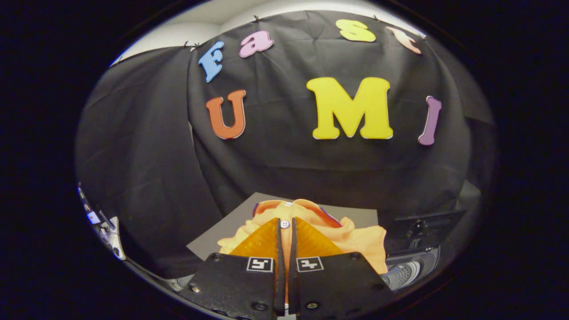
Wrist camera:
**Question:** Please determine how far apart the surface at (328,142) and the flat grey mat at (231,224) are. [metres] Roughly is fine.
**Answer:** 0.57

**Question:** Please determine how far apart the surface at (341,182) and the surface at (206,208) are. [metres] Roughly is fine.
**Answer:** 1.00

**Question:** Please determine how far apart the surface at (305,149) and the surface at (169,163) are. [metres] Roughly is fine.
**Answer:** 0.86

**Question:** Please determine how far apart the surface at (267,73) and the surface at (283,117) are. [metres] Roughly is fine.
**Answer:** 0.30

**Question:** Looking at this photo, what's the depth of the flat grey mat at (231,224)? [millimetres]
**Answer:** 346

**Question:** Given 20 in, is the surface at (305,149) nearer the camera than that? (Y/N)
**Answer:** N.

